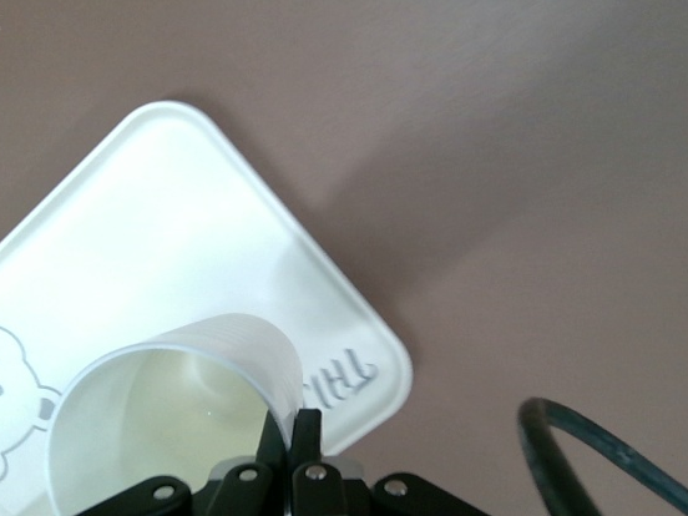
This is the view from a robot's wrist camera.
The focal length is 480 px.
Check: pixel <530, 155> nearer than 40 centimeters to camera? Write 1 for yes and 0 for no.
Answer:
1
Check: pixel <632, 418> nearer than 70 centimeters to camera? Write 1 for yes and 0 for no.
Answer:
1
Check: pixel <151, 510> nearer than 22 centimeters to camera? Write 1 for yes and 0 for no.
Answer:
1
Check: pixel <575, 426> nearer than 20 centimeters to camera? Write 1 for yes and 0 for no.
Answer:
0
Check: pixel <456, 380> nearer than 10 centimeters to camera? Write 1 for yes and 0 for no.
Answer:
0
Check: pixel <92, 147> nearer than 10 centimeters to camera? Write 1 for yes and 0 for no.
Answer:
0
